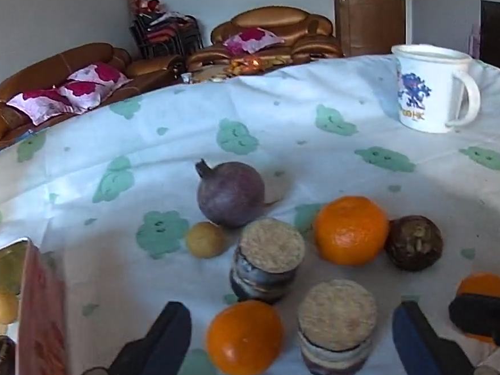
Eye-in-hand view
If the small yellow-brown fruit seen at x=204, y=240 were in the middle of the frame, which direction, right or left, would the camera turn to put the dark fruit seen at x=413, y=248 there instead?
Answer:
right
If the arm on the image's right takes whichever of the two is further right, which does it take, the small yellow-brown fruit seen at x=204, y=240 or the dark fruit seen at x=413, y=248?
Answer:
the dark fruit
